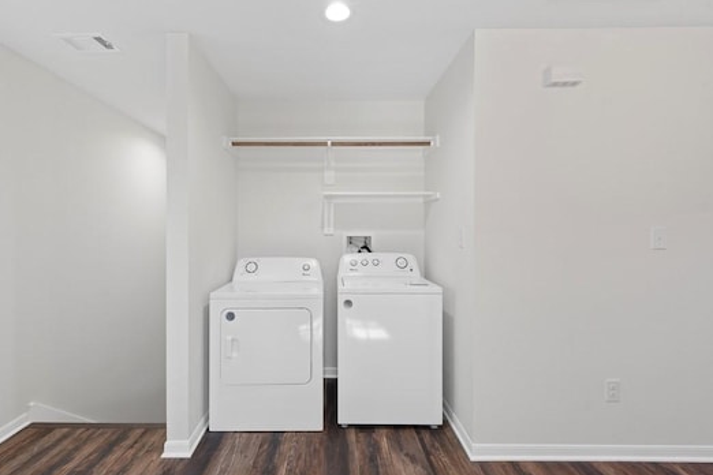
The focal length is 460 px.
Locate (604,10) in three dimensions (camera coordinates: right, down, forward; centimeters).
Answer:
(119, -110, 229)

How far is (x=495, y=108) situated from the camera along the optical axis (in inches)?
97.7

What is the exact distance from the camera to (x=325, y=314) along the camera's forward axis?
3.82 metres

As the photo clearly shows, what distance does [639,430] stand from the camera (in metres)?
2.54

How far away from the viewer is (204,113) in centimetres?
275

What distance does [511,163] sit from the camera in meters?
2.49

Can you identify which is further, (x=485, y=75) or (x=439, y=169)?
(x=439, y=169)

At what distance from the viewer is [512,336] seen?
8.25ft

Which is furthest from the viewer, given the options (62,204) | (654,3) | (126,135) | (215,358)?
(126,135)

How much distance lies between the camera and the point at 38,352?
116 inches

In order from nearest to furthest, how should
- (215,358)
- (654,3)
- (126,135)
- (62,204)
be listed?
(654,3)
(215,358)
(62,204)
(126,135)

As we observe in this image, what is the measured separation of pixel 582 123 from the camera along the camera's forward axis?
2.51 metres

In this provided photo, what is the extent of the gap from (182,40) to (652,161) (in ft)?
8.51

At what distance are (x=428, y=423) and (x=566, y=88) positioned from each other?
81.2 inches

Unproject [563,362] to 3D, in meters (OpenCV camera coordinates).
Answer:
(1.09, 0.66, 2.52)

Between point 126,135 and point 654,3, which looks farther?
point 126,135

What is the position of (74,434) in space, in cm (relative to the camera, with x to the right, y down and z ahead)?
(-167, 116, 263)

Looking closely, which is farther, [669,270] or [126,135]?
[126,135]

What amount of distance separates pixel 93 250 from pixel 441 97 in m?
3.03

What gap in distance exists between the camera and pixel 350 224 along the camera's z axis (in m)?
3.81

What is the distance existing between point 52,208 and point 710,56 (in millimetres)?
4135

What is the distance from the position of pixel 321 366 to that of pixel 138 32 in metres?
2.16

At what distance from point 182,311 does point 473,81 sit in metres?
2.00
